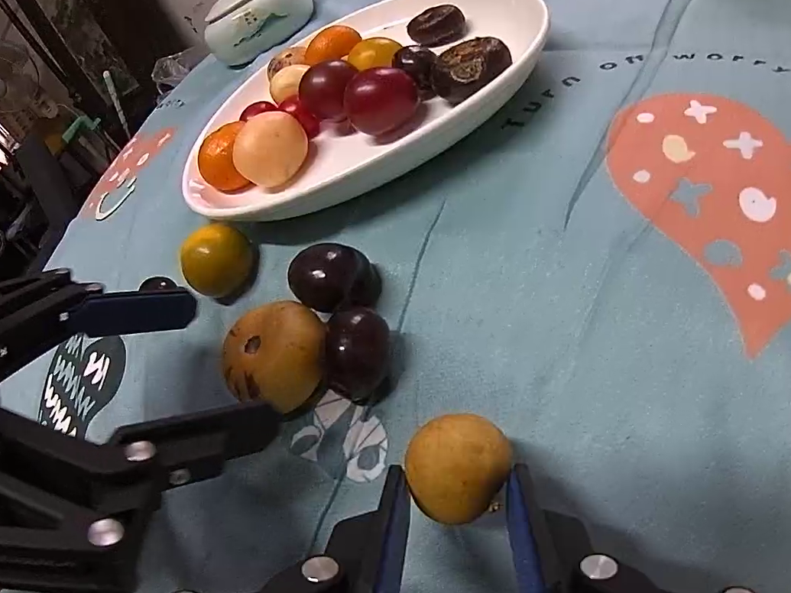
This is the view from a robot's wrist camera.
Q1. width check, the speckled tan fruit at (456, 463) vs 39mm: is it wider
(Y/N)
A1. N

